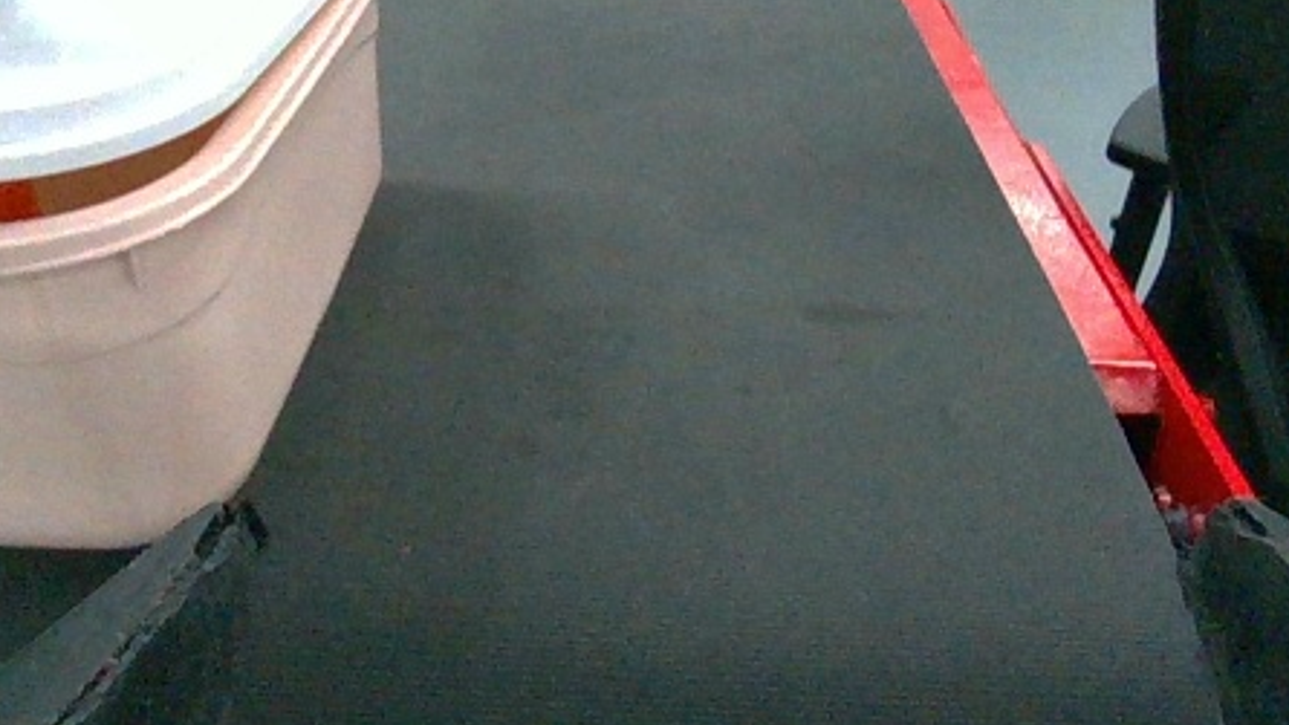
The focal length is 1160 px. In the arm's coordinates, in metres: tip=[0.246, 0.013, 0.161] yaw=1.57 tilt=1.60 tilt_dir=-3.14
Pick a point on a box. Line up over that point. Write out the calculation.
Box: pixel (13, 336)
Going straight down, the gripper lands: below the image
Gap right in the image ≈ -0.174 m
Gap up in the image ≈ 0.184 m
Image right, in the arm's axes = (cos(yaw), sin(yaw)) = (cos(1.57), sin(1.57)) = (0.001, 1.000)
Image up, in the arm's axes = (-sin(yaw), cos(yaw)) = (-1.000, 0.001)
Move = gap right × image right + gap up × image up = -0.174 × (0.001, 1.000) + 0.184 × (-1.000, 0.001) = (-0.184, -0.174) m
Target = tip + move = (0.246, 0.013) + (-0.184, -0.174) = (0.062, -0.161) m
Distance to move = √((-0.184)² + (-0.174)²) = 0.253 m
Already lined up (within 0.02 m)? 0.253 ≥ 0.02, so no
